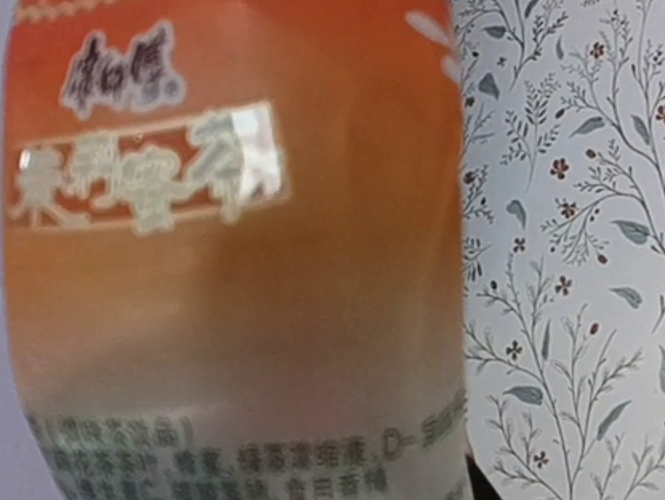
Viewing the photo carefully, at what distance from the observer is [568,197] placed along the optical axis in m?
0.389

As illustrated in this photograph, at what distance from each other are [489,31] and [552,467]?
15.58 inches

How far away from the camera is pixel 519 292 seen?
16.03 inches

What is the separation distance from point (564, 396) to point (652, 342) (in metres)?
0.075

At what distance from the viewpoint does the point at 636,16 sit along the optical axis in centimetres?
36.0

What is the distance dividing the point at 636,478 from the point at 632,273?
13.8 centimetres

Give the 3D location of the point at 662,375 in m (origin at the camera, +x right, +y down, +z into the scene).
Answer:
(0.210, 0.086, 0.302)

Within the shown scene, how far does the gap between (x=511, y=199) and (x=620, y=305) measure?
0.134m

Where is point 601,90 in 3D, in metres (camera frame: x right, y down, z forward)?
(0.212, -0.121, 0.379)

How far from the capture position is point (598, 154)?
14.74 inches

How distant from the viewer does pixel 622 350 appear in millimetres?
330

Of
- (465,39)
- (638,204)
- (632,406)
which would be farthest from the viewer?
(465,39)

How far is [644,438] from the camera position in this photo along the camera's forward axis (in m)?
0.301

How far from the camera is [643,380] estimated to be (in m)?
0.313

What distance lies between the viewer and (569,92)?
404mm

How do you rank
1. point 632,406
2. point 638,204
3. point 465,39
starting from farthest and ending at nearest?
1. point 465,39
2. point 638,204
3. point 632,406

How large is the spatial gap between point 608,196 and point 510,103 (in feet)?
0.447

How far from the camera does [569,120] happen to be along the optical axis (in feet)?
1.314

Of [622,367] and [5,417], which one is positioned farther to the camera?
[5,417]

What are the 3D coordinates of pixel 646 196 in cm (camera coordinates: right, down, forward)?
(21.9, -3.3, 33.7)

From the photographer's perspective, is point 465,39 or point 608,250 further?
point 465,39

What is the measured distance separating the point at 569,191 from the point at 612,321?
4.20 inches
